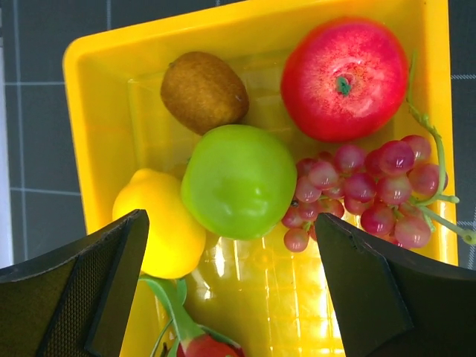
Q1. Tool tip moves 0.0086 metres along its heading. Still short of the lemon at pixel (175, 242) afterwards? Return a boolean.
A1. True

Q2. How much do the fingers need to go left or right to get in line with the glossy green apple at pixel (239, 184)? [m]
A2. 0.004 metres to the right to line up with the glossy green apple at pixel (239, 184).

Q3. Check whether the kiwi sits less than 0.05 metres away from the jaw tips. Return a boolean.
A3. False

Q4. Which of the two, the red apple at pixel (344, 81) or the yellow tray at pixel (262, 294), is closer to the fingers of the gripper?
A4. It would be the red apple.

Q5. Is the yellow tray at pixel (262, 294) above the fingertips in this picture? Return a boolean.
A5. False.

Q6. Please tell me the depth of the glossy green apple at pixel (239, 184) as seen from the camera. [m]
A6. The glossy green apple at pixel (239, 184) sits about 0.177 metres away.

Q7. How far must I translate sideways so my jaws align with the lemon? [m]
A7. 0.043 metres to the left to line up with the lemon.

